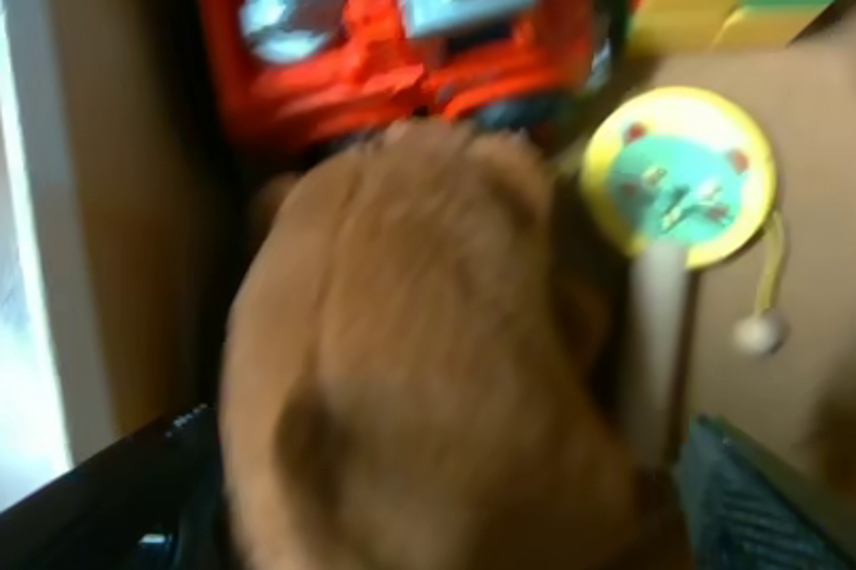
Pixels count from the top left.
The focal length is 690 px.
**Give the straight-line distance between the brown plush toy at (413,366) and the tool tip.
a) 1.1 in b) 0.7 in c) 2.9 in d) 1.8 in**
b

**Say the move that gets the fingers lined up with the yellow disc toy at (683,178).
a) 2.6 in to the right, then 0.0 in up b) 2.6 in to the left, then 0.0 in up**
a

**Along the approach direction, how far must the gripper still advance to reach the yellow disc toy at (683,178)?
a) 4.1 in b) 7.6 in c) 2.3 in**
a

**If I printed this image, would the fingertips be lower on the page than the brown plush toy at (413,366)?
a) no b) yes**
b

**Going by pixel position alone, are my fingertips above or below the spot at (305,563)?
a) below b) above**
b

